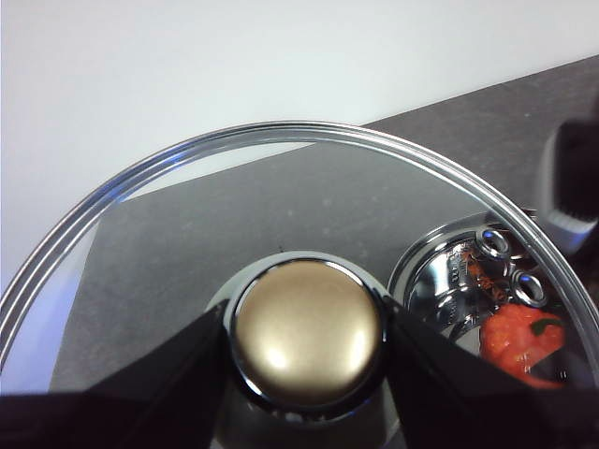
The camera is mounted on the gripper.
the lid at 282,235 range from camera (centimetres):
69
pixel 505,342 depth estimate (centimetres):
36
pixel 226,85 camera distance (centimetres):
77
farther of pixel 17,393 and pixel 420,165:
pixel 17,393
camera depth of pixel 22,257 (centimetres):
87
